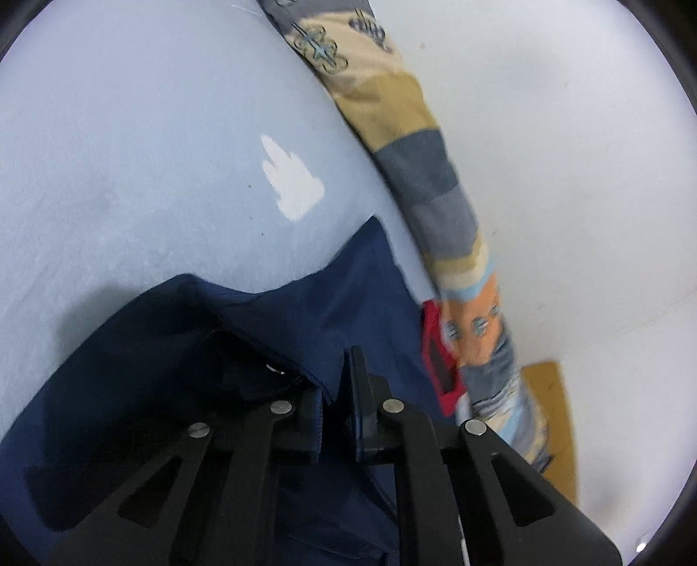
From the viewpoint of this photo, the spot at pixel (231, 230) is 14.6 centimeters away.
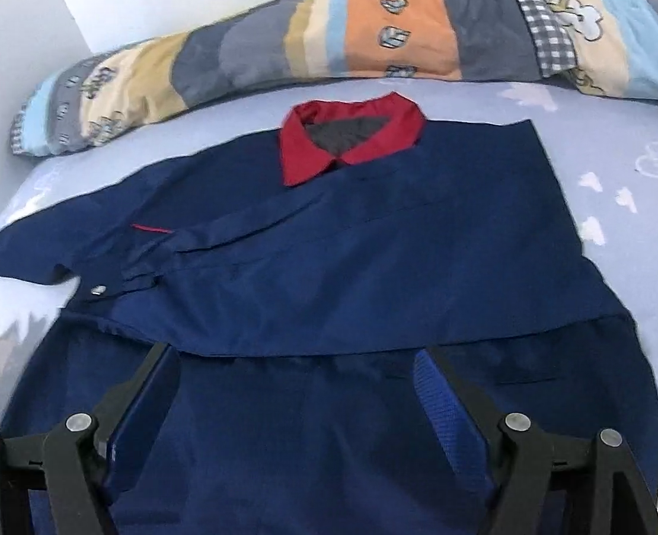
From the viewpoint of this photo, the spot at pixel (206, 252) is 34.2 centimeters away.
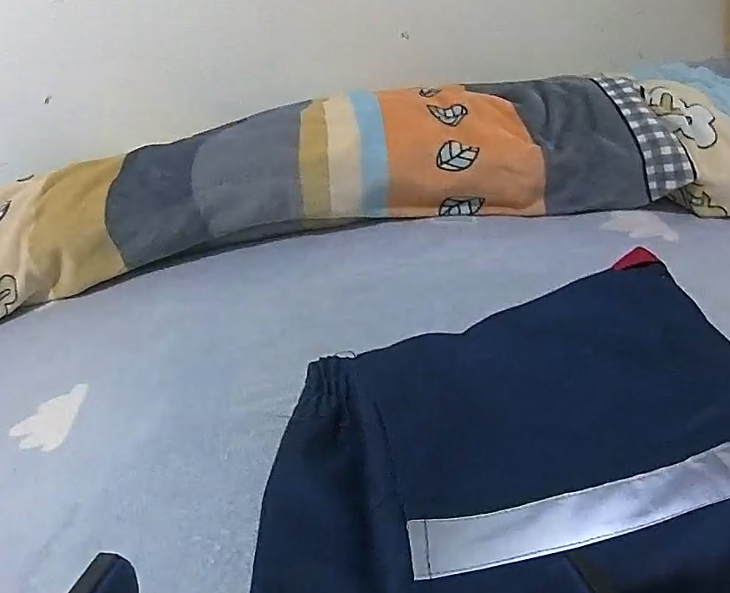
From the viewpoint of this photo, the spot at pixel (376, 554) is 16.7 centimeters away.
